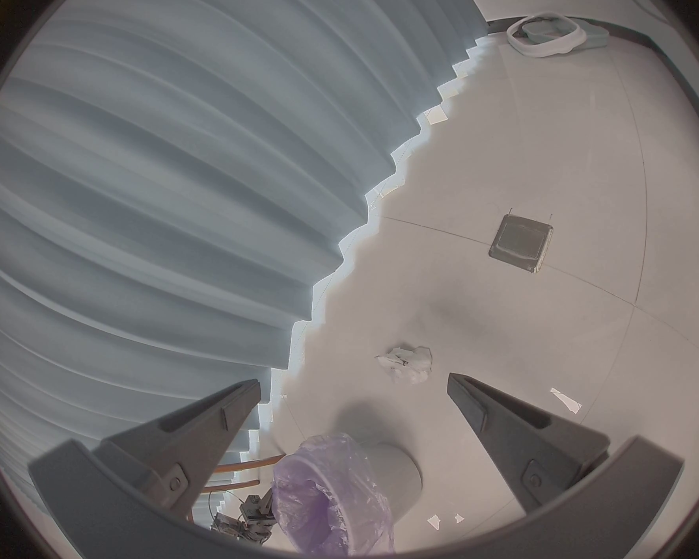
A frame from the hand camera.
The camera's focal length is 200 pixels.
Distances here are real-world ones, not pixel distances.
Straight-line distance, pixel (x=327, y=143) to pixel (x=294, y=373): 0.795 metres.
Of the pair pixel (x=376, y=435) and pixel (x=327, y=143), the one farther out is pixel (x=327, y=143).
Pixel (x=294, y=373) sits 0.727 metres from the camera.
Out of pixel (x=183, y=223) and pixel (x=245, y=128), the one further from the camera is pixel (x=183, y=223).
Of pixel (x=293, y=266) and pixel (x=250, y=445), the one with the larger depth is pixel (x=250, y=445).
